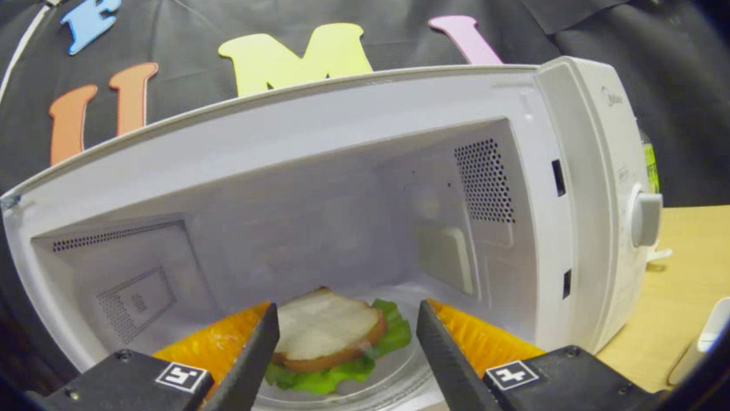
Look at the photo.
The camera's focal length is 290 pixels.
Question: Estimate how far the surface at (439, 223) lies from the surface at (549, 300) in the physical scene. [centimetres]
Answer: ~12.9 cm

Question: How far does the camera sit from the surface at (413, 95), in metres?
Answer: ~0.115 m

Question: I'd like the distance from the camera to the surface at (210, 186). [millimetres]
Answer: ~103 mm

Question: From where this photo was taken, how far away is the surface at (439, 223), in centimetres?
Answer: ~25.2 cm

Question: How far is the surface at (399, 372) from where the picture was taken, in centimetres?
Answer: ~18.3 cm

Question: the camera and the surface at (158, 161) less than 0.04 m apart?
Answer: No

